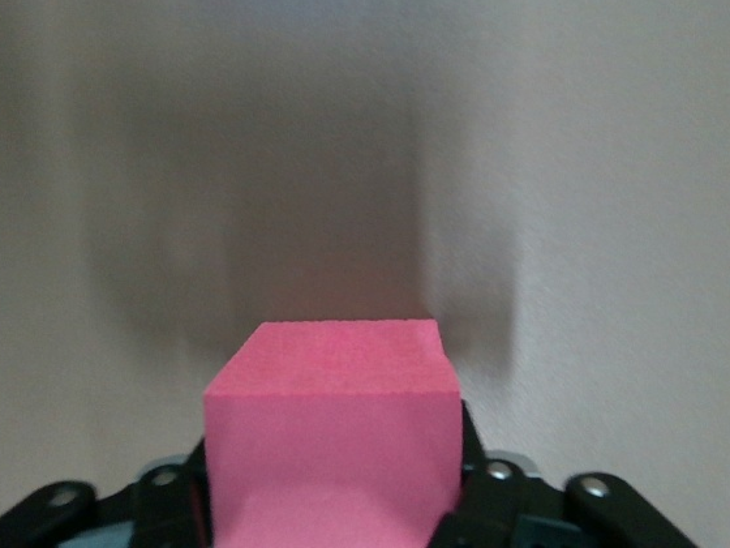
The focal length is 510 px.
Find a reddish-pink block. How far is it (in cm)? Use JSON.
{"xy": [334, 416], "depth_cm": 11.3}
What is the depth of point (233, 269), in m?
0.171
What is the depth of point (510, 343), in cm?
17.1
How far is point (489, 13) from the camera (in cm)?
16.2
